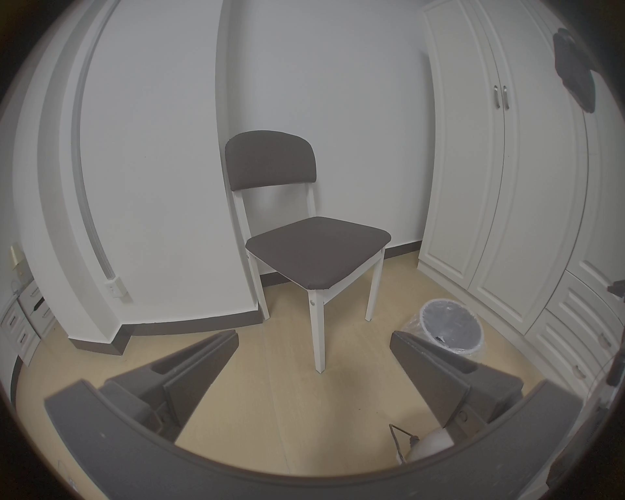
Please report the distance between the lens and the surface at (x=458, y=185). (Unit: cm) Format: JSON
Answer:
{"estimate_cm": 66}
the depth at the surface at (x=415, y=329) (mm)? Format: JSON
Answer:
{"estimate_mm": 437}
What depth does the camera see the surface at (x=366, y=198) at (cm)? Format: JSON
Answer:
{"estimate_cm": 97}
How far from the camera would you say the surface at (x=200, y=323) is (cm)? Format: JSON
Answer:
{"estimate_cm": 66}
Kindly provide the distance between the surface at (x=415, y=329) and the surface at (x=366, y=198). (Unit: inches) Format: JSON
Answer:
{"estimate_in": 30}
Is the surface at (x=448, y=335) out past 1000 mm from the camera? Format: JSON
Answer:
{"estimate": false}
